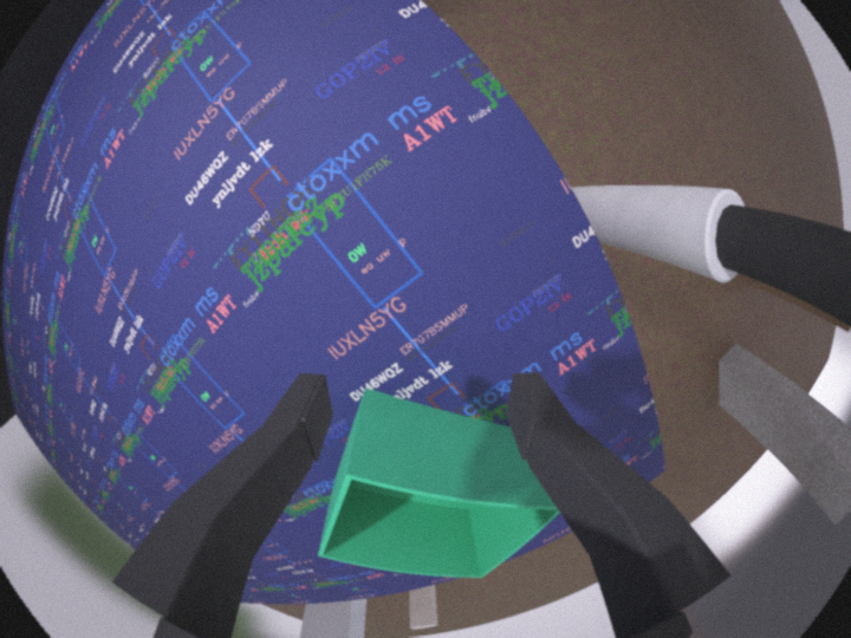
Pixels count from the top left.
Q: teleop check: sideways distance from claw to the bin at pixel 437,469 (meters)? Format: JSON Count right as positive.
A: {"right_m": 0.011}
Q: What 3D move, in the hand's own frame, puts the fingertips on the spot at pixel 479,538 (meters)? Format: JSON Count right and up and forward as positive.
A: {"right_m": 0.057, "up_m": -0.235, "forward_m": 0.062}
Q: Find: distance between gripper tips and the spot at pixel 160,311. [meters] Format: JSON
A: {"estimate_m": 0.257}
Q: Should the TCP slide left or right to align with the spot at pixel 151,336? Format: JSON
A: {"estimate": "left"}
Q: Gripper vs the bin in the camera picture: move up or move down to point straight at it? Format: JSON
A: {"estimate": "down"}
